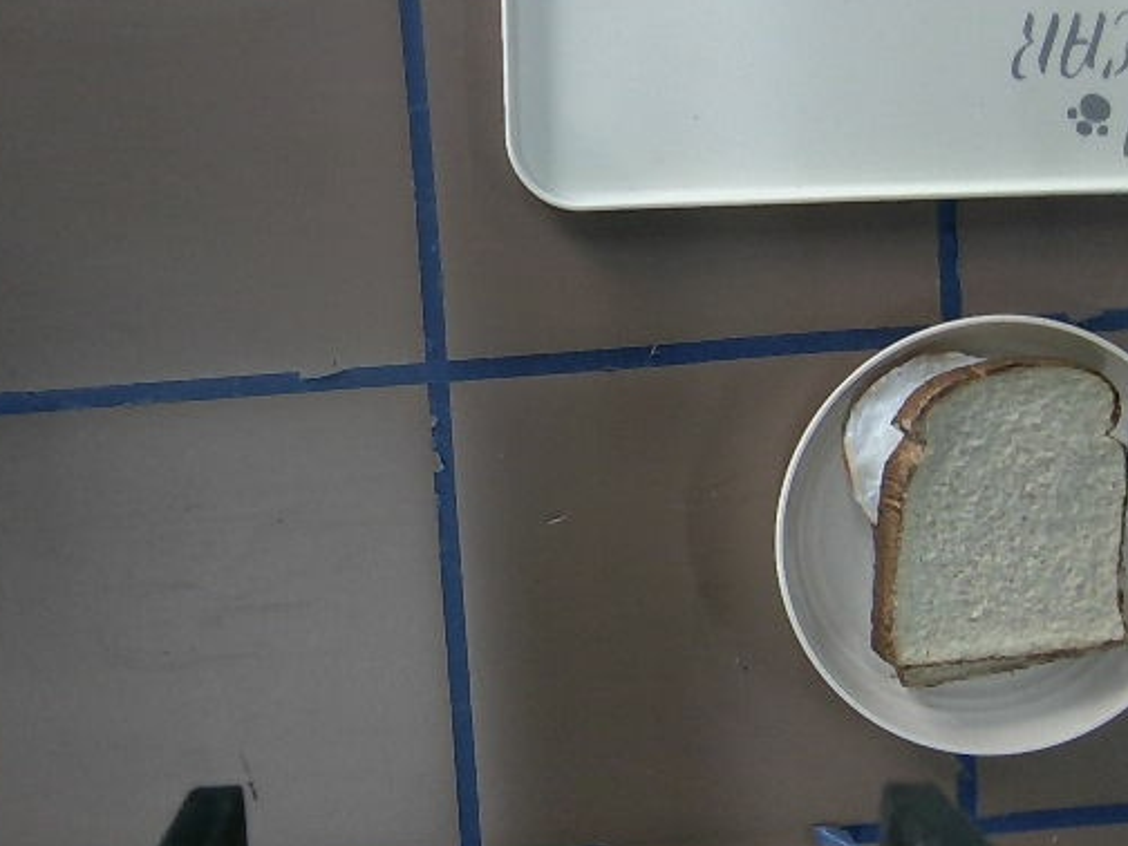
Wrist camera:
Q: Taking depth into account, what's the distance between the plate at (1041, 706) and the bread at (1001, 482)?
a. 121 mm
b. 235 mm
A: a
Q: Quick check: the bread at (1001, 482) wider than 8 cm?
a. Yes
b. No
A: a
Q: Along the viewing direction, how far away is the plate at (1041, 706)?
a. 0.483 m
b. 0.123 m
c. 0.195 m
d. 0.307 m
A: a
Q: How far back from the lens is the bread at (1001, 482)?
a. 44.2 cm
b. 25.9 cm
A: a
